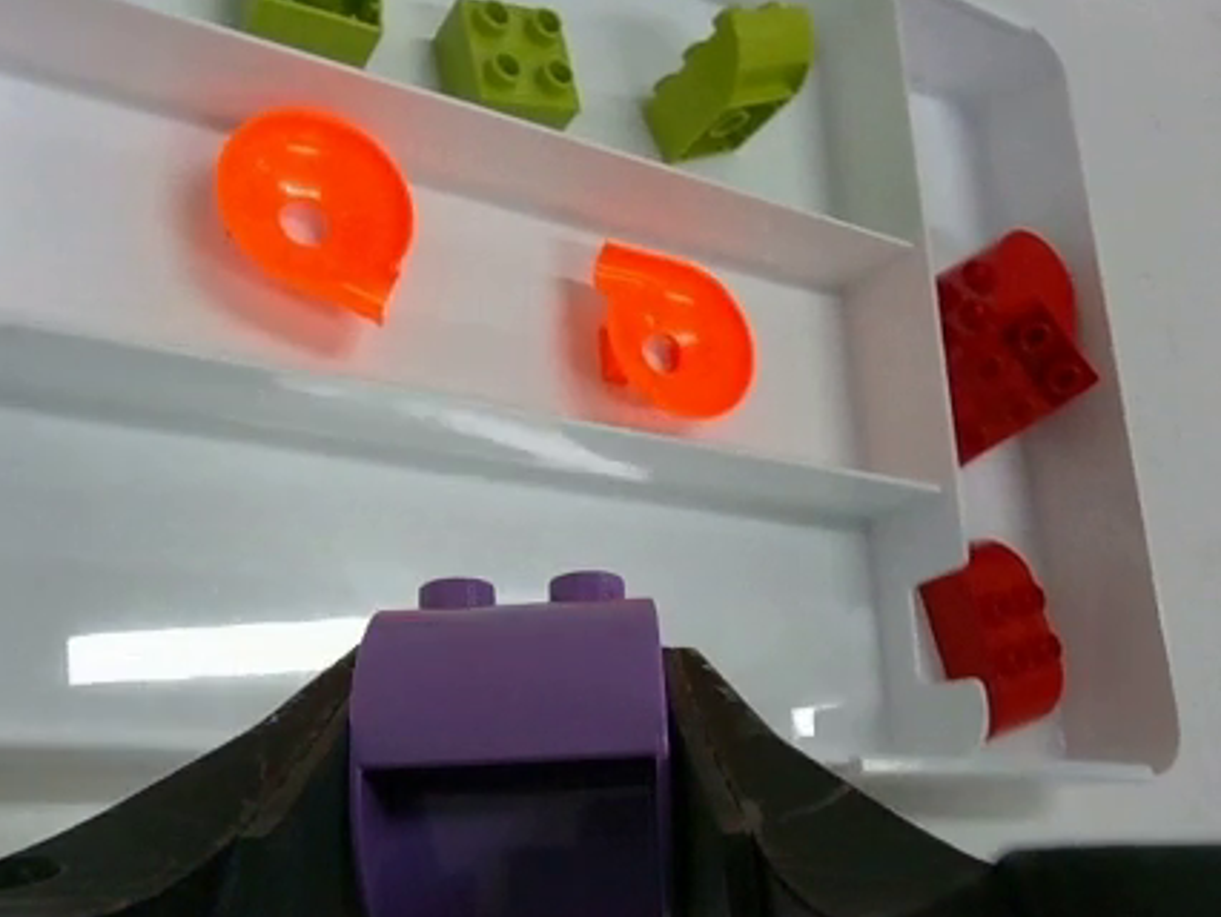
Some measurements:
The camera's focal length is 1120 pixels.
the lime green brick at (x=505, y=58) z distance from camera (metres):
0.30
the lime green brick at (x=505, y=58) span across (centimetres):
4
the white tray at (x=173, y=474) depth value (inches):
10
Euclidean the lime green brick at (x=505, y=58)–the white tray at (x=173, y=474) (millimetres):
143
